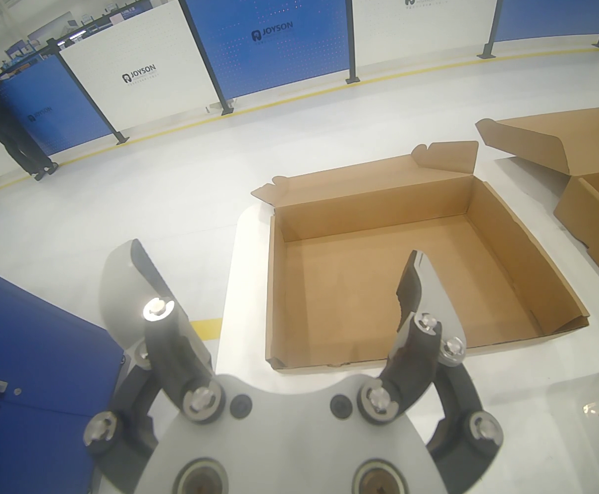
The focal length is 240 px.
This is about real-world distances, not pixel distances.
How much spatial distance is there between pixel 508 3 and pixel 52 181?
5662mm

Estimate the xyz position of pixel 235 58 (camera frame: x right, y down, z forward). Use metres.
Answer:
(-0.693, -2.045, 2.433)

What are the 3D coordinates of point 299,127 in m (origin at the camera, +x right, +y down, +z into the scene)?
(0.000, -1.139, 2.223)

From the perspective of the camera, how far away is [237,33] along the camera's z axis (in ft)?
7.370

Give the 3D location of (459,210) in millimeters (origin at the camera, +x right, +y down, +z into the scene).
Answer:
(261, -60, 382)

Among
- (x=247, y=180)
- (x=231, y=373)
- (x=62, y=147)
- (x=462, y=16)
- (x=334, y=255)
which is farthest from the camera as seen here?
(x=62, y=147)

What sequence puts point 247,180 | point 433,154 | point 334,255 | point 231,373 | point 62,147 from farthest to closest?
point 62,147, point 247,180, point 433,154, point 334,255, point 231,373

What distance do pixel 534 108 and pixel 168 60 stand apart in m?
3.477

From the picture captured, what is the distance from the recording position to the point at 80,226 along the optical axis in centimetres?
199.1

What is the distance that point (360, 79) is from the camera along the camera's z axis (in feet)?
8.725

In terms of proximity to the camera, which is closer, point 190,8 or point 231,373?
point 231,373

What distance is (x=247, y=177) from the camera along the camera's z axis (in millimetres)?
1912

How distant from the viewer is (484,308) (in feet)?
0.948

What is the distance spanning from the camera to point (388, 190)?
0.364 meters

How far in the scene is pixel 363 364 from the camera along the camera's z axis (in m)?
0.271

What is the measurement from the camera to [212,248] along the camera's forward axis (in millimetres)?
1518

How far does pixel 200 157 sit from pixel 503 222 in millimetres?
2502

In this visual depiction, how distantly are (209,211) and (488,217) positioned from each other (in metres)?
1.723

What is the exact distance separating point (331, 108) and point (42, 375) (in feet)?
9.024

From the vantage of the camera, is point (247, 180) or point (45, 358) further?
point (247, 180)

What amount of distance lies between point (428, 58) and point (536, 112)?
147.0cm

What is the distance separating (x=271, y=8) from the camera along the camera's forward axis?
6.859ft

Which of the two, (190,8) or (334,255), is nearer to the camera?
(334,255)
